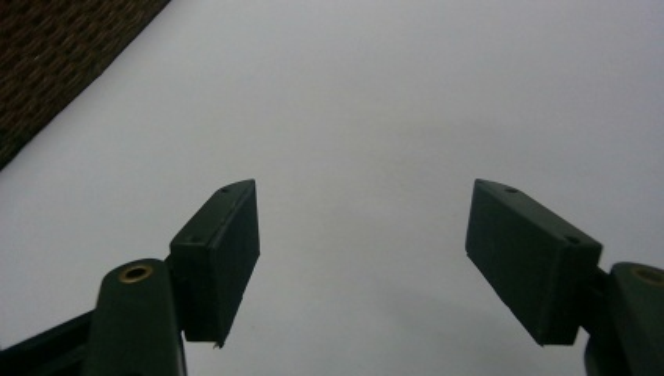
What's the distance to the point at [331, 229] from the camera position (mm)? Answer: 190 mm
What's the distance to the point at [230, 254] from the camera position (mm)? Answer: 78 mm
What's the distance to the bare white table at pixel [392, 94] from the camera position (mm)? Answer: 228 mm
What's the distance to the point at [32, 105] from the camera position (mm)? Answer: 346 mm
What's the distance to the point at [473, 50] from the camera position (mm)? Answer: 227 mm
